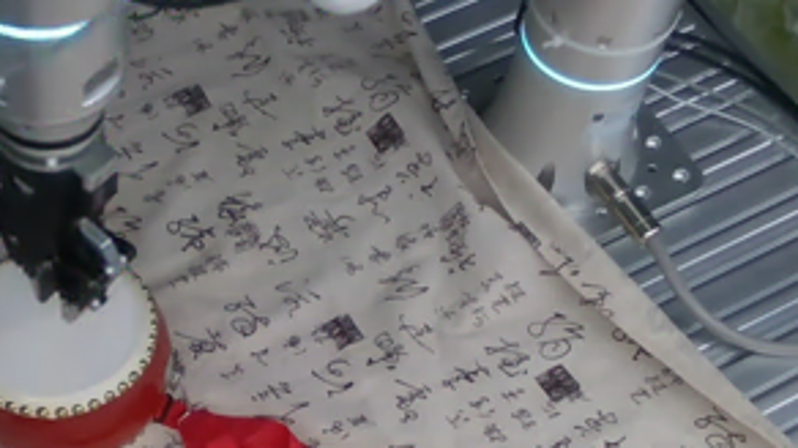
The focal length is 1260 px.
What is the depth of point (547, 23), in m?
1.051
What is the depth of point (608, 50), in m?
1.039
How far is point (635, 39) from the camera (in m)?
1.029
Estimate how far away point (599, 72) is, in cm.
106.2
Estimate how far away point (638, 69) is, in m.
1.068
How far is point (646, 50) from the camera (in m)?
1.048
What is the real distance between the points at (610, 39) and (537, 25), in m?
0.070
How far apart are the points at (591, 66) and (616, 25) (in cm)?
5.0
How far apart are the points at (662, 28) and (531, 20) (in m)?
0.109
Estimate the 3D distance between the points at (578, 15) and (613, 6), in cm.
3.2
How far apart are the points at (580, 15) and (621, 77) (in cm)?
8.1
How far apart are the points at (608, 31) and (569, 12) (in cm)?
3.5
